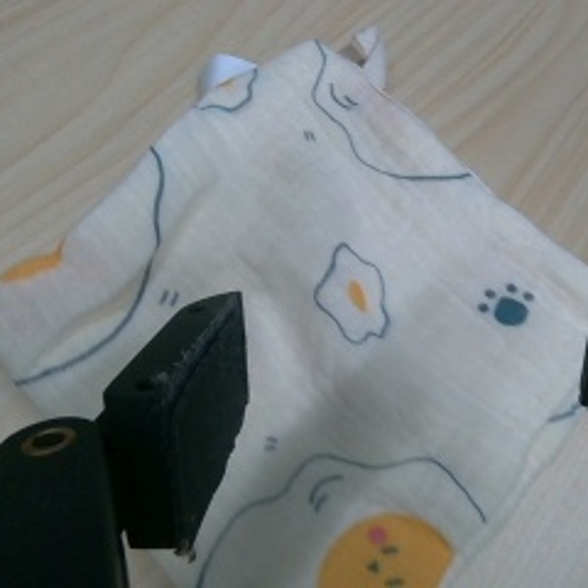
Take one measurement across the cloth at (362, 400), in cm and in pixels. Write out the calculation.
Real size ≈ 14.8 cm
Opposite edges: (144, 156), (487, 540)
Size in pixels = √((487 - 144)² + (540 - 156)²) = 515 px
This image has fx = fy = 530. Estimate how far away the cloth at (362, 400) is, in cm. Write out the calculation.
Distance from the camera = focal length × real size / size in pixels = 530 × 14.8 / 515 = 15.2 cm
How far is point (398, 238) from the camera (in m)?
0.17
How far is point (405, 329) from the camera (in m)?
0.16
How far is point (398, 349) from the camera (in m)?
0.16
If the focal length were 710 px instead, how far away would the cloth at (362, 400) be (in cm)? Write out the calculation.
Distance from the camera = focal length × real size / size in pixels = 710 × 14.8 / 515 = 20.4 cm
